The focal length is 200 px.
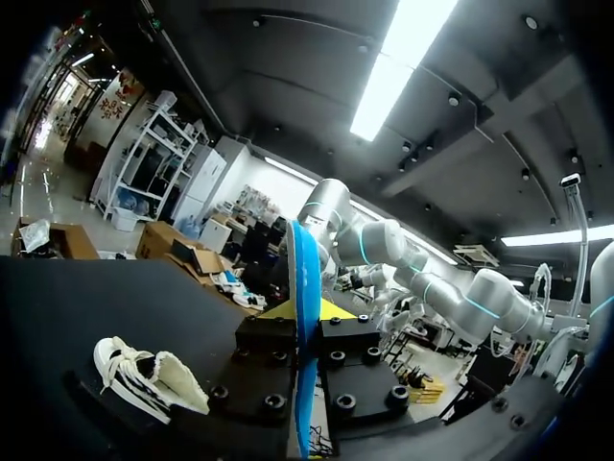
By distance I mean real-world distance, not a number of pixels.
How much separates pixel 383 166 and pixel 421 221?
183.8 cm

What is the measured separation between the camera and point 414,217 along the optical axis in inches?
184.93

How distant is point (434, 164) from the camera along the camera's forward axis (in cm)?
251.9

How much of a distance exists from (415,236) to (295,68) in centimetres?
474.6

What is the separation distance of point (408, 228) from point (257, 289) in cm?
512.7

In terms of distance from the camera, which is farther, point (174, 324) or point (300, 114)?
point (300, 114)

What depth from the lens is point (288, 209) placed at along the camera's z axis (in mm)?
5034

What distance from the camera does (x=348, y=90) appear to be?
2.570 meters

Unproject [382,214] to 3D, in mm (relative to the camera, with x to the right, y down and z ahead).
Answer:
(1815, -261, 4798)

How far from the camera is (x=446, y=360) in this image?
3.378 meters

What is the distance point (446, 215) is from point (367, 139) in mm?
3675

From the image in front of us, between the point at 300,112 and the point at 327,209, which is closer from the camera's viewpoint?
the point at 327,209

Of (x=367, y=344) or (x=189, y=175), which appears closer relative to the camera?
(x=367, y=344)

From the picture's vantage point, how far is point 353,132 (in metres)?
2.164

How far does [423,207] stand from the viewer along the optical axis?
4.668m

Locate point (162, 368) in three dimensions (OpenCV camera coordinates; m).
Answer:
(-0.215, 0.211, 0.181)

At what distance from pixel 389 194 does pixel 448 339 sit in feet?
15.146

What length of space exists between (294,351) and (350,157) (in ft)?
15.692

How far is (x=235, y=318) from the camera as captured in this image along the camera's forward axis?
2.065 feet

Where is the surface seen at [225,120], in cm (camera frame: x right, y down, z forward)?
(-197.4, -248.9, 408.3)

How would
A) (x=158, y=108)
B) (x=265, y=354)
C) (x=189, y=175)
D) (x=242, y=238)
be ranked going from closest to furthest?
(x=265, y=354), (x=158, y=108), (x=189, y=175), (x=242, y=238)

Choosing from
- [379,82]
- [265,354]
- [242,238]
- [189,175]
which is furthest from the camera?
[242,238]

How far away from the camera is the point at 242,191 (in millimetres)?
5128
